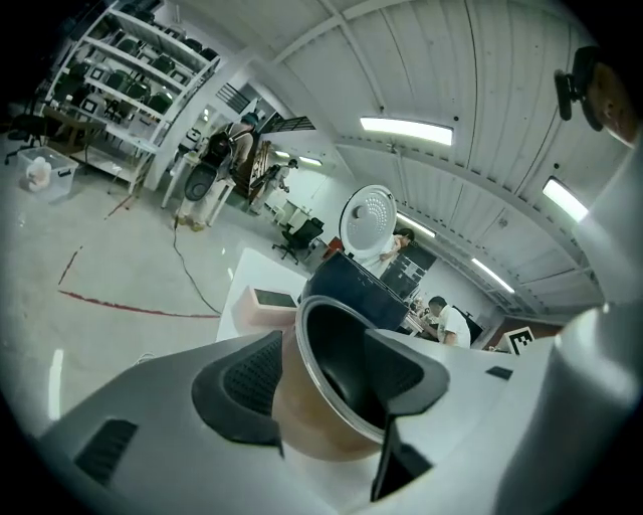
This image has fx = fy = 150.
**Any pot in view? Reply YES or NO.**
YES

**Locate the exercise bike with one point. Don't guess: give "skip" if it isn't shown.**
skip

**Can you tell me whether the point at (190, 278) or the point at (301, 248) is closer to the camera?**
the point at (190, 278)

